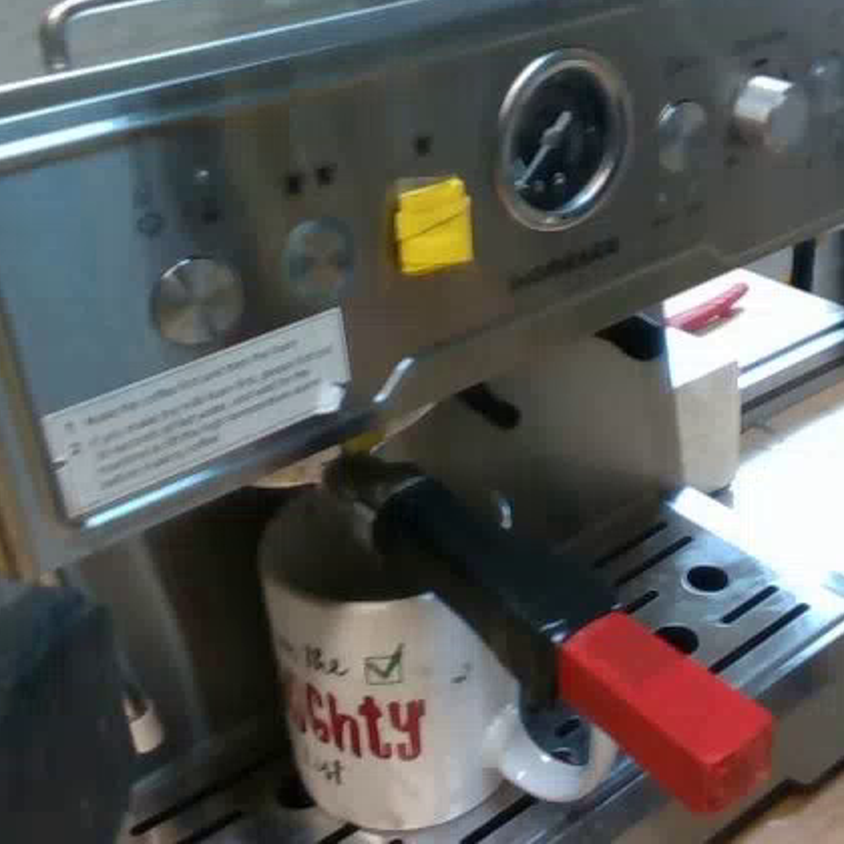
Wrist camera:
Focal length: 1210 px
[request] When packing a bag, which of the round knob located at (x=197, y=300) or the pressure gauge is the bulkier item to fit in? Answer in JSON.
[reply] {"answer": "the pressure gauge"}
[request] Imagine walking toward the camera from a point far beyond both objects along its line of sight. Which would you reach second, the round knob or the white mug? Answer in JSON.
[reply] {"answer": "the round knob"}
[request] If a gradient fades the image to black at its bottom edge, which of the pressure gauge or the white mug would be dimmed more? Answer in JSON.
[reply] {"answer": "the white mug"}
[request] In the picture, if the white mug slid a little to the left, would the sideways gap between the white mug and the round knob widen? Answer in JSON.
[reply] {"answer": "no"}
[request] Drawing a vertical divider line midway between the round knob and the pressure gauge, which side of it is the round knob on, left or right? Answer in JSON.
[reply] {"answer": "left"}
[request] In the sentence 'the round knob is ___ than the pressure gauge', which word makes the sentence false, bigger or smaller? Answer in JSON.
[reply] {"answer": "bigger"}
